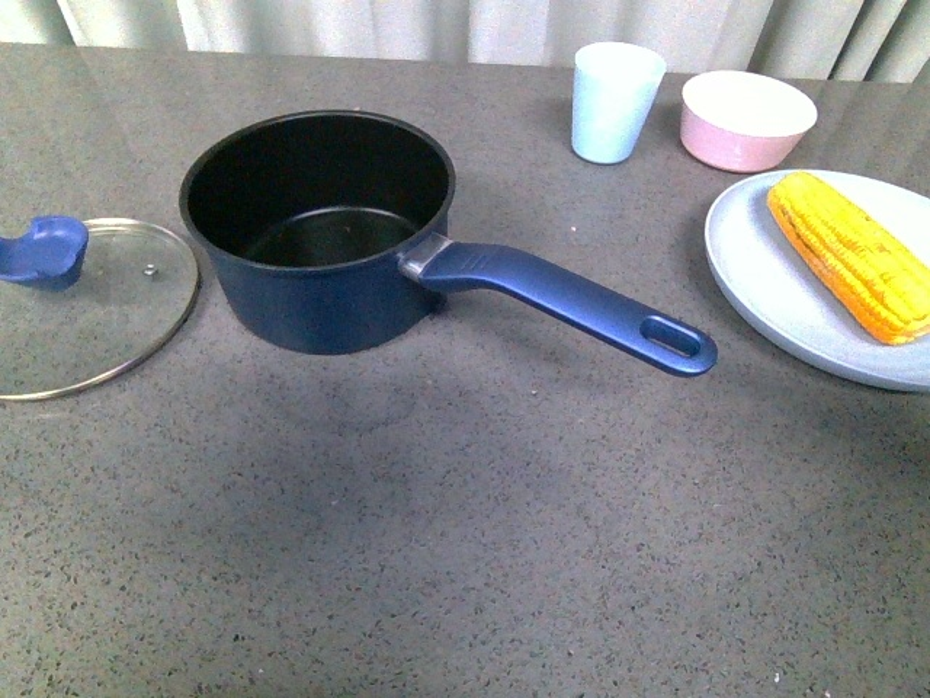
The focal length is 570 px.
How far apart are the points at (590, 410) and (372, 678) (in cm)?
19.5
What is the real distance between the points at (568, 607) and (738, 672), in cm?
8.3
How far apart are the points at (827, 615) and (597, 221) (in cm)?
32.2
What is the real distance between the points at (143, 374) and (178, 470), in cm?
8.0
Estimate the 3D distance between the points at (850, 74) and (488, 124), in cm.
44.7
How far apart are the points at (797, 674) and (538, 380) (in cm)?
20.2
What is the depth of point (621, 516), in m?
0.32
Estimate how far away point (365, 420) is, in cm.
35.2
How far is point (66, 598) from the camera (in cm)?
28.2
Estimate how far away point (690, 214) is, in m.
0.49
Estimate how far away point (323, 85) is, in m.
0.62
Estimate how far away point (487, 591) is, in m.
0.29
